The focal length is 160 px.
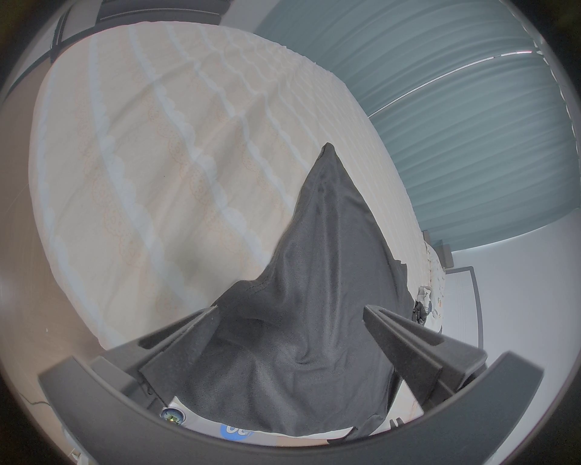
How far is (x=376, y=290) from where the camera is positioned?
11.55 inches

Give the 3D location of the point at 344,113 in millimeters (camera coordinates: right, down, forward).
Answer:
(210, -457, 498)

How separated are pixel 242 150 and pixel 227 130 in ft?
0.101

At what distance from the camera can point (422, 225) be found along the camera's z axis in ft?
4.701

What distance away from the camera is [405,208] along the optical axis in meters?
0.803

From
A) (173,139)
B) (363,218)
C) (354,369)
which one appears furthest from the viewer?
(363,218)

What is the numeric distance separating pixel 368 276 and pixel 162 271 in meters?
0.315

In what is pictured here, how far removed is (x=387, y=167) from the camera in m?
0.730

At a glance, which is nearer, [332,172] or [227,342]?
[227,342]

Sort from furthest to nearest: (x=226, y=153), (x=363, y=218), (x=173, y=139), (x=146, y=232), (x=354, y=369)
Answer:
(x=363, y=218)
(x=354, y=369)
(x=226, y=153)
(x=173, y=139)
(x=146, y=232)

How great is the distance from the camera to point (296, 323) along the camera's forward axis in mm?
150

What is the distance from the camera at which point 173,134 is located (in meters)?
0.114

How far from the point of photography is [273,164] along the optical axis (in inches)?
7.58

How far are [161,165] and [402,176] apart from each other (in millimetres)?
1742

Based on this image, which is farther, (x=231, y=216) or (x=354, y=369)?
(x=354, y=369)

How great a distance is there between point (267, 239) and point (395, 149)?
1.617 m

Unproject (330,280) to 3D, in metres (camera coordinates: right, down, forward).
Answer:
(0.054, 0.064, 0.202)

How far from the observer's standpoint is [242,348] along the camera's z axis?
0.109 metres

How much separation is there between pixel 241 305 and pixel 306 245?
0.102 meters

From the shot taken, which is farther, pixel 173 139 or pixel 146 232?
pixel 173 139

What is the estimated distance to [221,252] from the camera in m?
0.130

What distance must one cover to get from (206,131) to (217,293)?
0.532ft

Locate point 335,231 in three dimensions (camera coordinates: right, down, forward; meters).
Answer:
(0.067, -0.001, 0.227)
